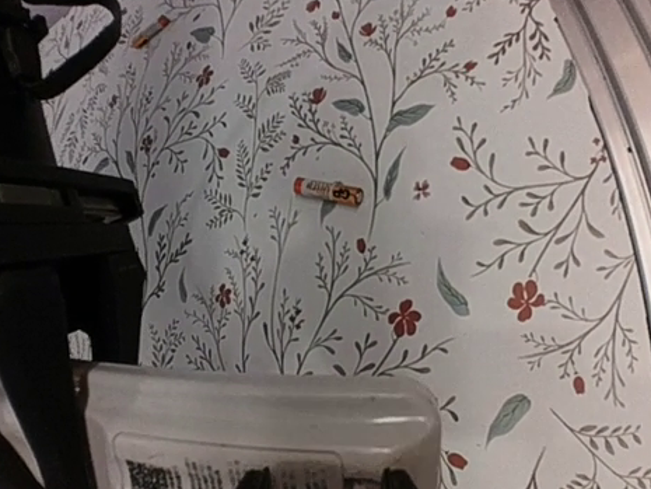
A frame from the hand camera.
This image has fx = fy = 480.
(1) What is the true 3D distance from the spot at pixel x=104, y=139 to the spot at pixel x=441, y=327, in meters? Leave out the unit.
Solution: 0.355
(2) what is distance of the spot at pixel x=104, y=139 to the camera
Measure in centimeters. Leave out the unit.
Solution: 41.6
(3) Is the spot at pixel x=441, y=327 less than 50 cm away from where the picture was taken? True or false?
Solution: true
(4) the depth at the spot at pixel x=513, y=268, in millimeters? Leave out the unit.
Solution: 222
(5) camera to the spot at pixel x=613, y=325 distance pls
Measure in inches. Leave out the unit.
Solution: 7.6
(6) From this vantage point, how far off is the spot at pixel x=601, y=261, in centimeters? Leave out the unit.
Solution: 20.1
